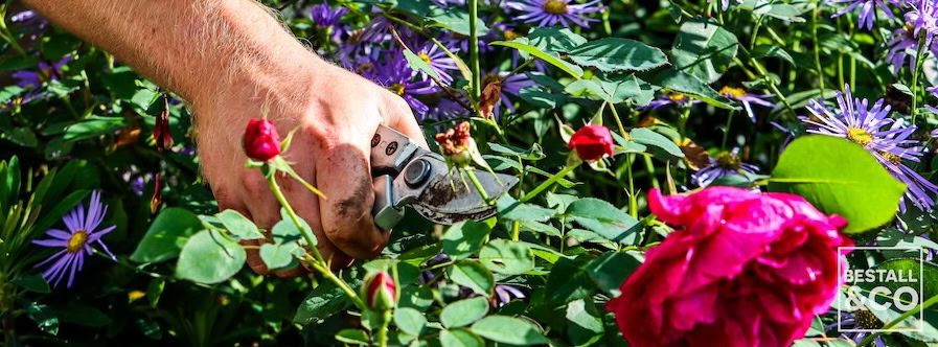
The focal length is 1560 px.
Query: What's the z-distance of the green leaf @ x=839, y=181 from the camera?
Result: 70.7 cm.
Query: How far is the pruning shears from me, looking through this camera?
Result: 83.1 cm.
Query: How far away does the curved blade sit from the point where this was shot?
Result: 81.7 cm.
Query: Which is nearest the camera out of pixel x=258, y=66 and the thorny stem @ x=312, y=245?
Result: The thorny stem @ x=312, y=245.
